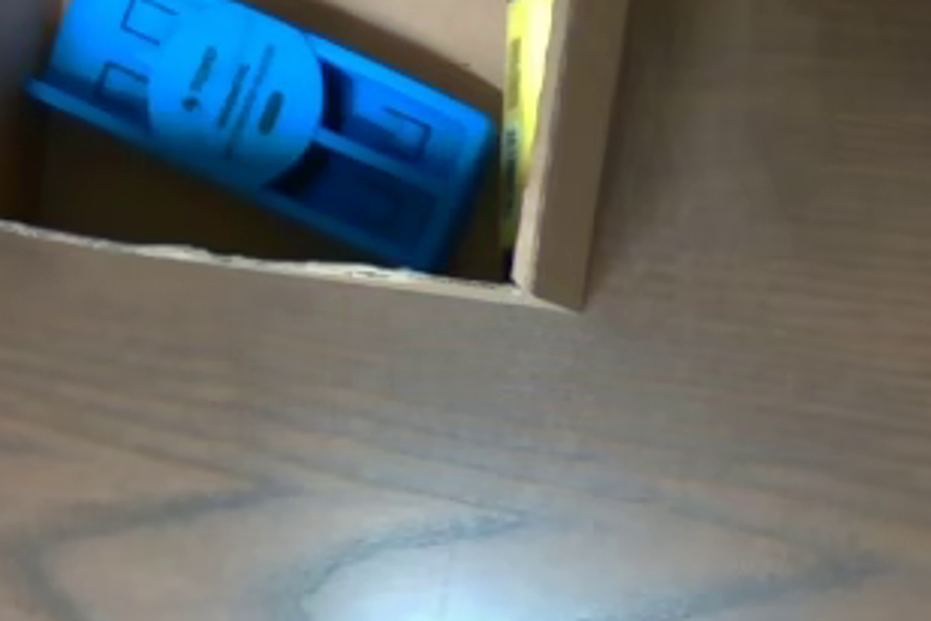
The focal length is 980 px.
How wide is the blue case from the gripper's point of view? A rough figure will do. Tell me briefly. 5 cm or so.
